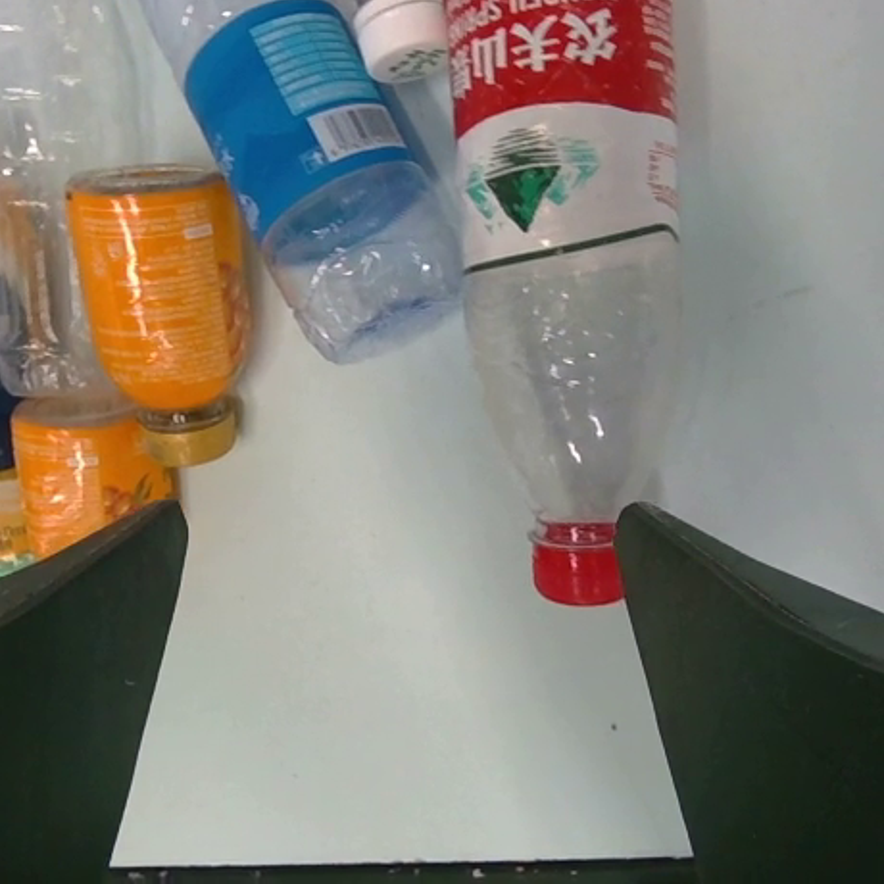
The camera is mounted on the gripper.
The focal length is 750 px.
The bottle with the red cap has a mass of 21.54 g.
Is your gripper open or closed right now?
My gripper is open, with a wide gap between its two dark fingers.
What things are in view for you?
I can see a red-and-white-labelled clear bottle with a red cap, a blue-labelled clear bottle, two orange containers, a white cap, other clear plastic on the left, and my gripper's fingers.
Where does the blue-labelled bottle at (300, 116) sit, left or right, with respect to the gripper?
Left.
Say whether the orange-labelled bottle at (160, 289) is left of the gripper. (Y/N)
Y.
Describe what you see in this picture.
Several bottles with differently coloured labels lie on a pale surface, with two dark gripper fingers reaching in from the lower corners.
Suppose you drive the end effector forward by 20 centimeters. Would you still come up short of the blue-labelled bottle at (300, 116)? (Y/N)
N.
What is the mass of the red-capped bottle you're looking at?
The red-capped bottle has a mass of 21.54 g.
